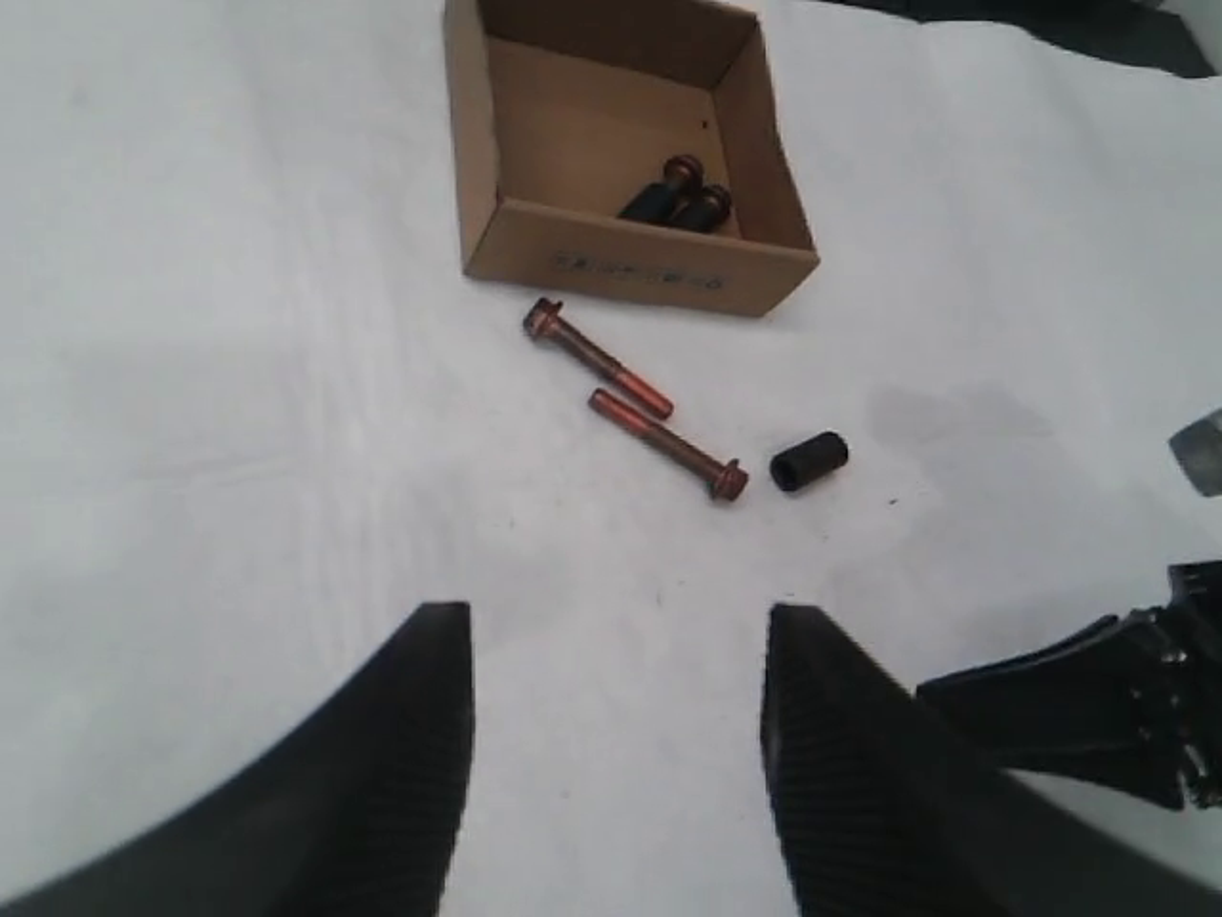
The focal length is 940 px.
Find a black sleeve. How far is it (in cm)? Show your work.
Location: (806, 461)
Edges: (774, 478), (844, 443)
Apparent size = √((844 - 774)² + (478 - 443)²) = 78 px
Actual size ≈ 3.5 cm
Depth = focal length × actual size / apparent size = 940 × 3.5 / 78 = 42.2 cm
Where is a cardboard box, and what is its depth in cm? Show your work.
Location: (631, 281)
Edges: (455, 158), (785, 158)
Apparent size = 785 - 455 = 330 px
Actual size ≈ 15.3 cm
Depth = focal length × actual size / apparent size = 940 × 15.3 / 330 = 43.6 cm
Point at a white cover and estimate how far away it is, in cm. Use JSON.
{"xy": [231, 383], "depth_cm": 33.7}
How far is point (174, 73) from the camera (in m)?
0.382
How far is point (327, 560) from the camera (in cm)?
32.5
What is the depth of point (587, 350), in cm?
38.8
